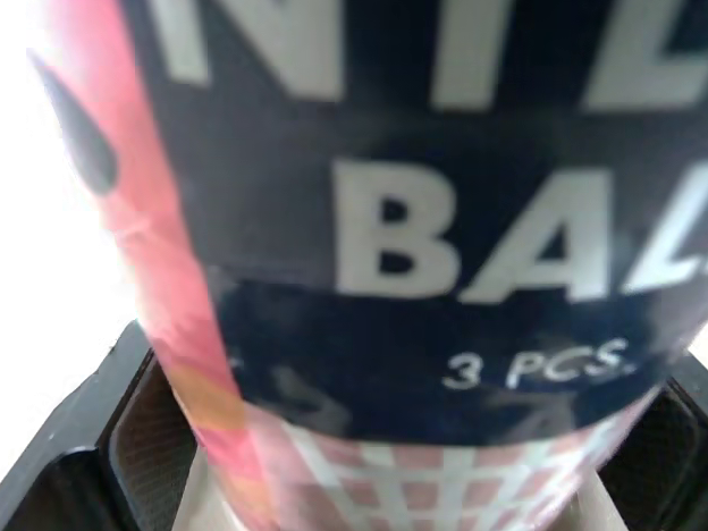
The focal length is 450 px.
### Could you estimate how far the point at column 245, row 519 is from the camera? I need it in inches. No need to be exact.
Approximately 3 inches.

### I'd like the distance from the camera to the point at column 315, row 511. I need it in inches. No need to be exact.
I'd say 2 inches.

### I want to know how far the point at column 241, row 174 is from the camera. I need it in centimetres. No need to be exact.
About 4 centimetres.

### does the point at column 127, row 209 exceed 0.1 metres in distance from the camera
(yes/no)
no

